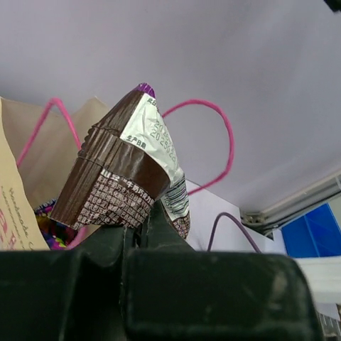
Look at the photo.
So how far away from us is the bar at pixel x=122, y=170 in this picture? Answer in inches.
3.9 in
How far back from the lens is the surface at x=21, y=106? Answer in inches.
8.7 in
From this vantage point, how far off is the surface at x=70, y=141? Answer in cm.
31.4 cm
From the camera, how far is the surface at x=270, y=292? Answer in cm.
3.1 cm
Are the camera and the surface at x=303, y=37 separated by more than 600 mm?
nope
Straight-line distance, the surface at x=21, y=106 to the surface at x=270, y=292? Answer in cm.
24.1 cm
